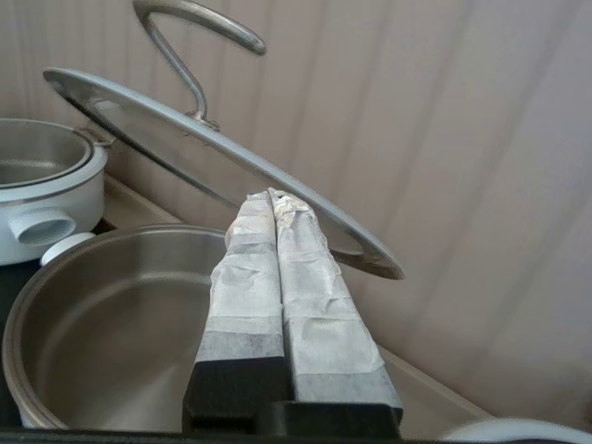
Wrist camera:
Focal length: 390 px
Input: what depth is the handle at [40, 227] at
Output: 549 millimetres
Input: Determine whether the handle at [40, 227] is narrower than 80 millimetres. Reply YES or NO.
Output: YES
